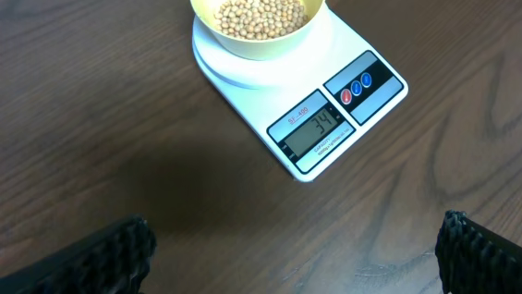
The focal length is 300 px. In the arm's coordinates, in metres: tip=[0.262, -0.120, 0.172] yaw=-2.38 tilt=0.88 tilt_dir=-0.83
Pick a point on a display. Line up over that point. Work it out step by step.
Display: at (315, 128)
Spot straight below the gripper: (291, 252)
Error right in the image ≈ 0.021 m
Error up in the image ≈ 0.106 m
Image right, in the arm's axes = (cos(yaw), sin(yaw)) = (cos(-2.38), sin(-2.38)) = (-0.724, -0.690)
Image up, in the arm's axes = (-sin(yaw), cos(yaw)) = (0.690, -0.724)
Move = error right × image right + error up × image up = 0.021 × (-0.724, -0.690) + 0.106 × (0.690, -0.724) = (0.058, -0.091) m
Goal = tip + move = (0.262, -0.120) + (0.058, -0.091) = (0.320, -0.211) m
Distance to move = √(0.058² + (-0.091)²) = 0.108 m
Lined up before the move (within 0.02 m)? 0.108 ≥ 0.02, so no
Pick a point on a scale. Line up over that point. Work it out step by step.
Scale: at (310, 96)
Spot straight below the gripper: (291, 252)
Error right in the image ≈ 0.017 m
Error up in the image ≈ 0.138 m
Image right, in the arm's axes = (cos(yaw), sin(yaw)) = (cos(-2.38), sin(-2.38)) = (-0.724, -0.690)
Image up, in the arm's axes = (-sin(yaw), cos(yaw)) = (0.690, -0.724)
Move = error right × image right + error up × image up = 0.017 × (-0.724, -0.690) + 0.138 × (0.690, -0.724) = (0.083, -0.112) m
Goal = tip + move = (0.262, -0.120) + (0.083, -0.112) = (0.345, -0.232) m
Distance to move = √(0.083² + (-0.112)²) = 0.139 m
Lined up before the move (within 0.02 m)? 0.139 ≥ 0.02, so no
